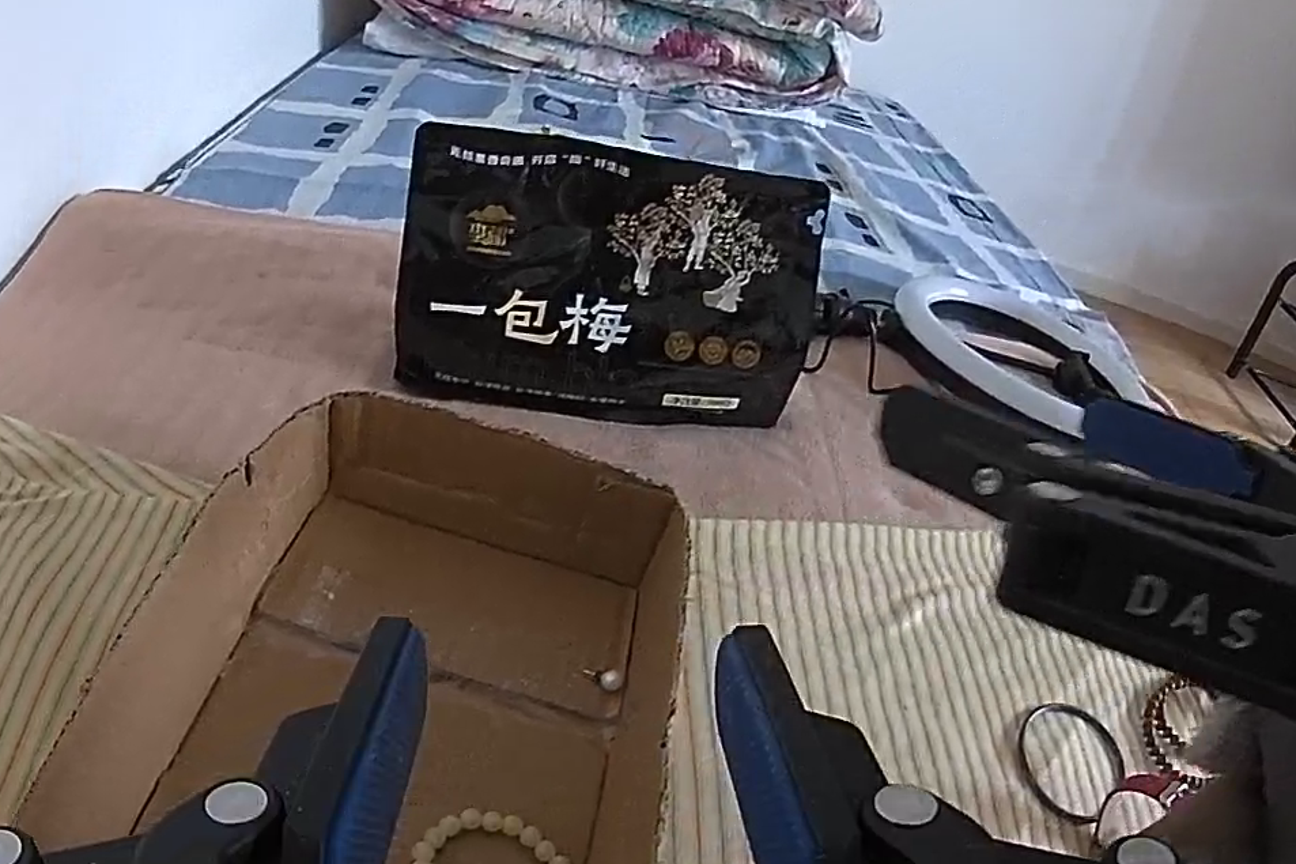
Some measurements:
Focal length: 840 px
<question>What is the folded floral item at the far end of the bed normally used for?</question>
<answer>Keeping warm in bed</answer>
<question>Is the black snack bag at (611, 275) more than 62 millimeters in width? Answer yes or no.</question>
<answer>yes</answer>
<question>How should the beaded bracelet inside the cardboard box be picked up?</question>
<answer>Gently, without pulling on its string</answer>
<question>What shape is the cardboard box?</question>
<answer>The cardboard box is roughly rectangular with an open top.</answer>
